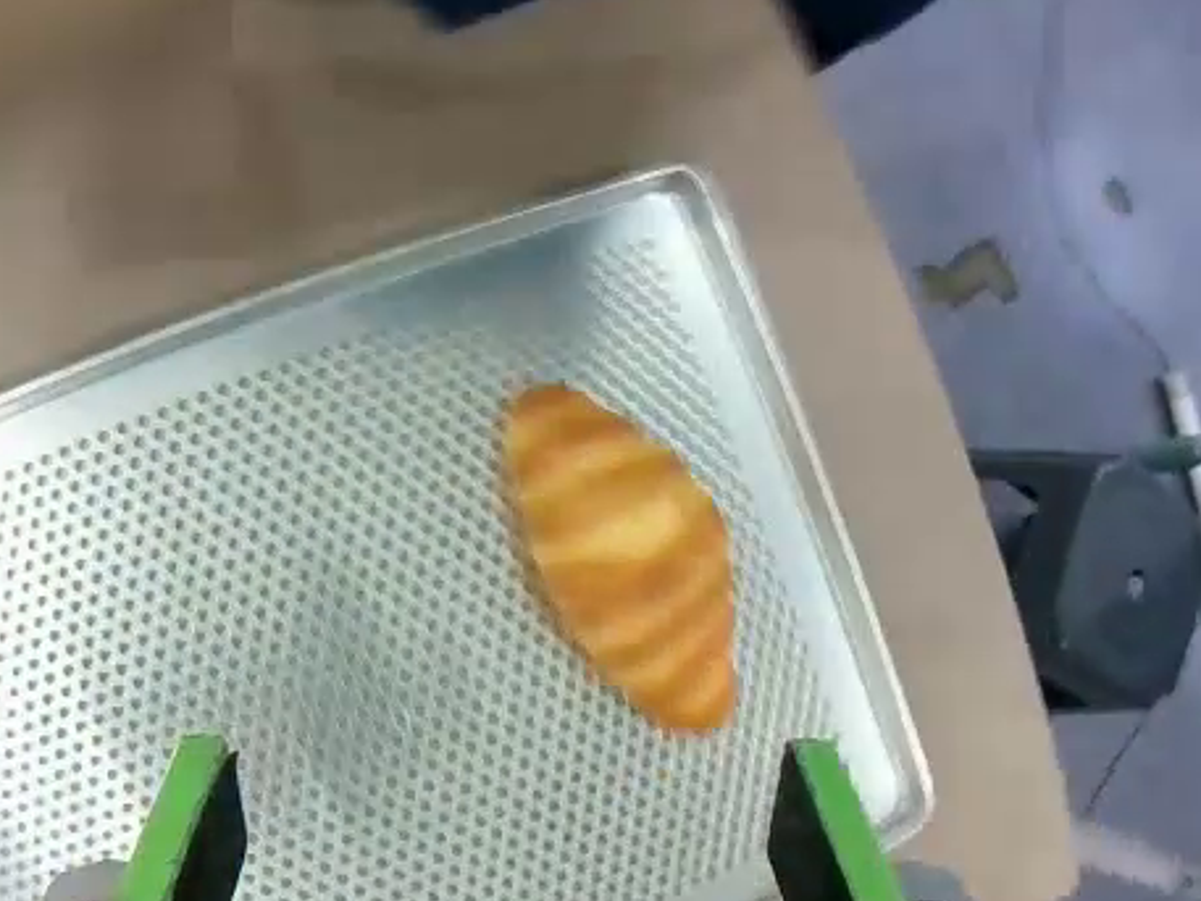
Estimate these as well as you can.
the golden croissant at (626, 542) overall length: 0.134 m
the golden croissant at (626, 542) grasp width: 0.067 m
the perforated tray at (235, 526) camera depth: 0.343 m
